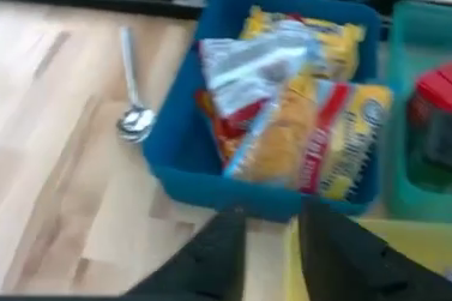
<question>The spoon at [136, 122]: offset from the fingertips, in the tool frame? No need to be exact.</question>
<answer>Left 11cm, down 6cm, forward 28cm</answer>
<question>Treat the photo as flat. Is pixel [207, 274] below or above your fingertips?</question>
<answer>Below</answer>
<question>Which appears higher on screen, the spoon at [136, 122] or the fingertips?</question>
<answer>The spoon at [136, 122]</answer>
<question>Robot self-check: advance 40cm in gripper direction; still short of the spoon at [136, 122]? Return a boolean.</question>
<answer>False</answer>
